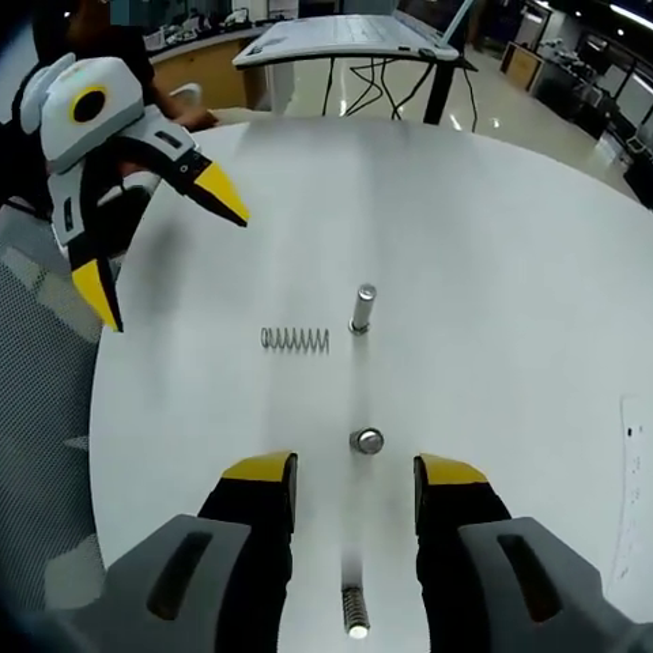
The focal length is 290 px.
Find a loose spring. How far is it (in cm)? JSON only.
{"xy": [297, 339], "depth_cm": 22.5}
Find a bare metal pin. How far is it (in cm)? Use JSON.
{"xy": [363, 309], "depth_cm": 19.2}
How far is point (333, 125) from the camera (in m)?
0.343
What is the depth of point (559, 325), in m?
0.247
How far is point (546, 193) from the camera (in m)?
0.329
